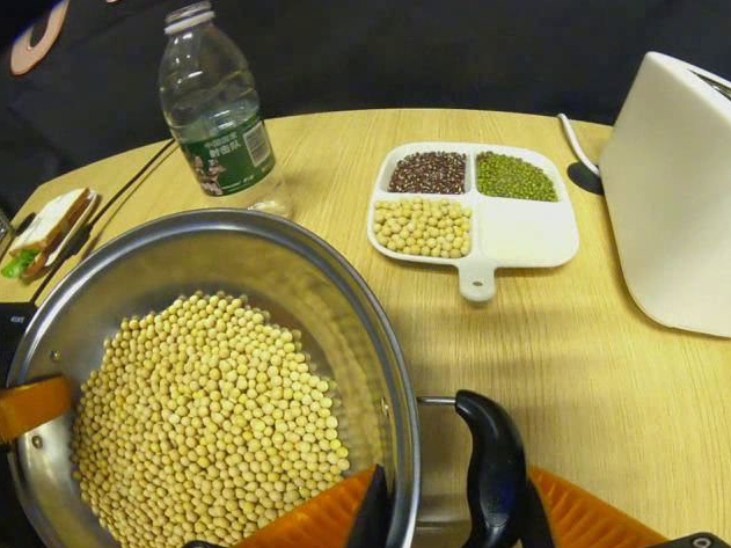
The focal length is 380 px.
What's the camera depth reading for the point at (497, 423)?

About 4.7 inches.

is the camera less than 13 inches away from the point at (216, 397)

yes

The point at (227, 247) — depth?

Looks like 7.6 inches.

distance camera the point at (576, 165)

About 12.2 inches from the camera.

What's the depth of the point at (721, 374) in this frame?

The camera is 6.1 inches from the point at (721, 374).

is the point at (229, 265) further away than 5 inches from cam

yes

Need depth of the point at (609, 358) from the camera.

It's 7.4 inches away.

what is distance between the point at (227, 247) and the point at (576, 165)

I get 12.6 inches.

